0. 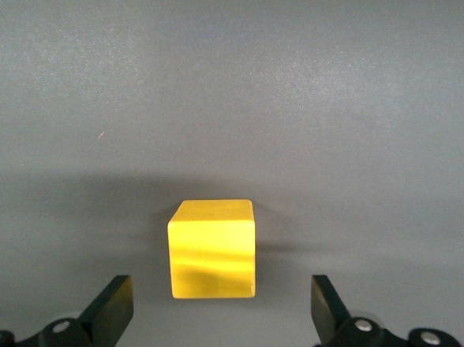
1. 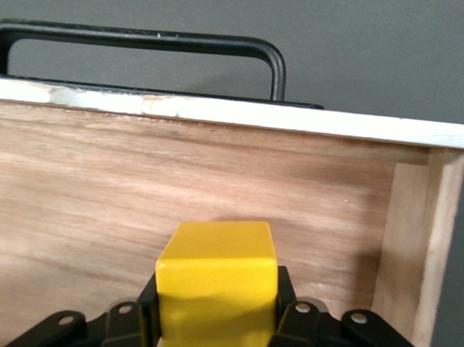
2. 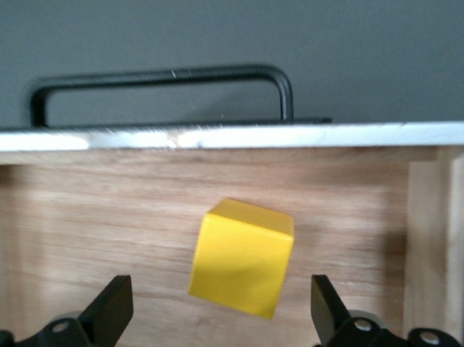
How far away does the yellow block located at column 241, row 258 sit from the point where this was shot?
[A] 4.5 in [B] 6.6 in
[B]
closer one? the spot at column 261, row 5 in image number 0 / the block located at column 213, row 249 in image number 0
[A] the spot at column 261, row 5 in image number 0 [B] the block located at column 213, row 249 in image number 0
[B]
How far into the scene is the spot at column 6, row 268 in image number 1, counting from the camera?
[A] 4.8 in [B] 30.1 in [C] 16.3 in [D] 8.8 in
[D]
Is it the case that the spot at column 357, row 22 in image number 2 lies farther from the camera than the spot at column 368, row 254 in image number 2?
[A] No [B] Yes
[B]
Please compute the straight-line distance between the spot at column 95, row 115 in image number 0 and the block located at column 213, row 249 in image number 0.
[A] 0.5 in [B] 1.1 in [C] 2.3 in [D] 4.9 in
[D]
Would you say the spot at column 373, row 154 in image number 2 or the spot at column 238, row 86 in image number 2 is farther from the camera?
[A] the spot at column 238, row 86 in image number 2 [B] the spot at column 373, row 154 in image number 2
[A]
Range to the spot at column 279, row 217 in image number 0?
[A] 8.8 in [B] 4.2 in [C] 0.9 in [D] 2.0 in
[A]
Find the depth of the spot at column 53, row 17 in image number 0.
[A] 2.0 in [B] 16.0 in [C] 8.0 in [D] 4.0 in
[C]
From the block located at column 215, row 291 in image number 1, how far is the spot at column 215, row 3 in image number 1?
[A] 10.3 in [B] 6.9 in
[A]
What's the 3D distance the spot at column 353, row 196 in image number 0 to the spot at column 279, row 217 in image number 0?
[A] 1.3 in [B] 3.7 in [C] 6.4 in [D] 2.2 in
[D]
